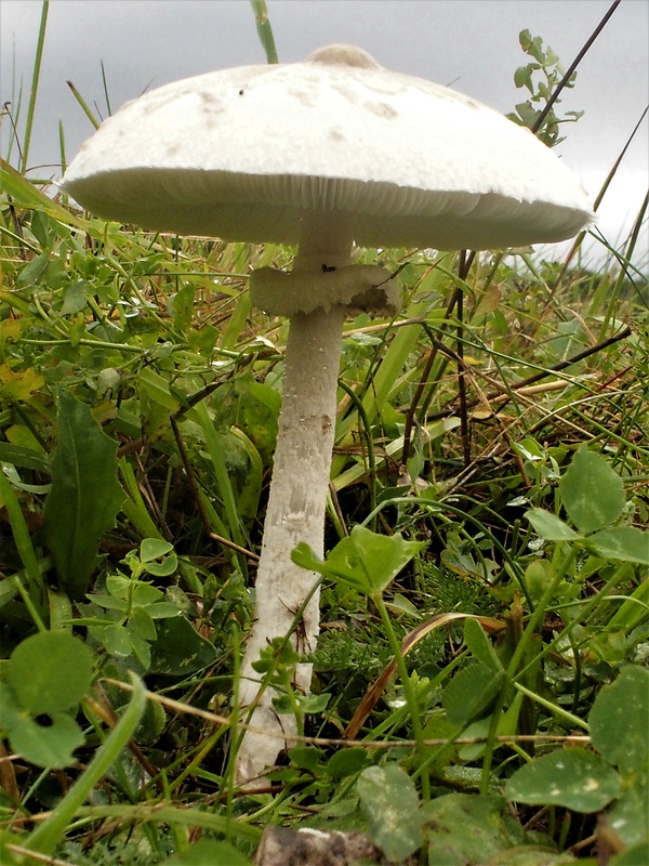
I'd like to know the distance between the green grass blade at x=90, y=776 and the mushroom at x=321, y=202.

about 13.8 cm

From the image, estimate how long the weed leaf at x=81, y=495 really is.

about 4.9 cm

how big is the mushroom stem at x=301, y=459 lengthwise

about 14.1 cm

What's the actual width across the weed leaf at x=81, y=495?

about 1.9 cm

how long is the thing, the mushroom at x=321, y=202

about 15.9 cm

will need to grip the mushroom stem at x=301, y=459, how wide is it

about 1.3 cm

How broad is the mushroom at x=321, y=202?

about 10.9 cm

